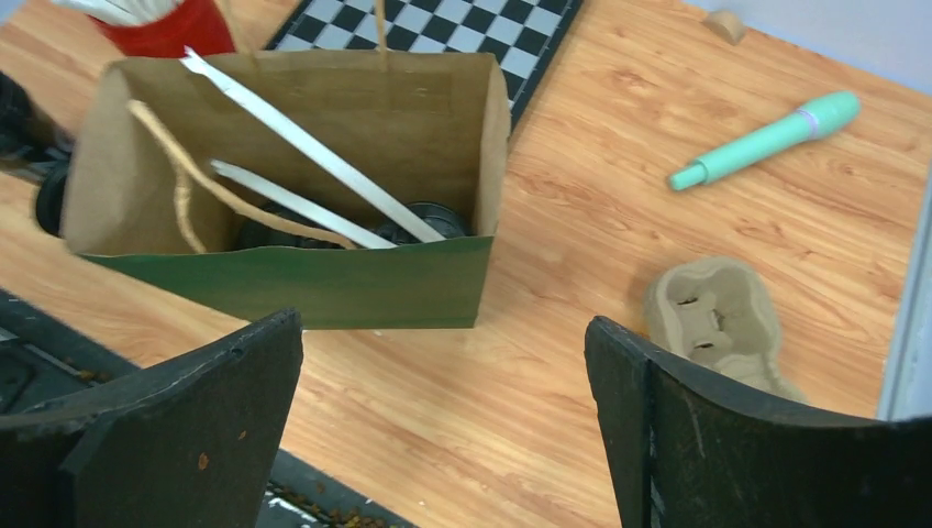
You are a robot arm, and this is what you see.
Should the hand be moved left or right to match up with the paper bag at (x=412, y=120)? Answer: From what I can see, left.
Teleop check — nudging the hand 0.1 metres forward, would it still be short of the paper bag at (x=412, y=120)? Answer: yes
